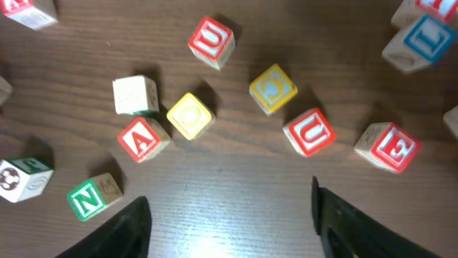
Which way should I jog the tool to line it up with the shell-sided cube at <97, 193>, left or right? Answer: Left.
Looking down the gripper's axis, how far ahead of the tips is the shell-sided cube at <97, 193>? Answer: 91 mm.
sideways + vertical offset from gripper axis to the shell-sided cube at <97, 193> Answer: Left 116 mm / down 68 mm.
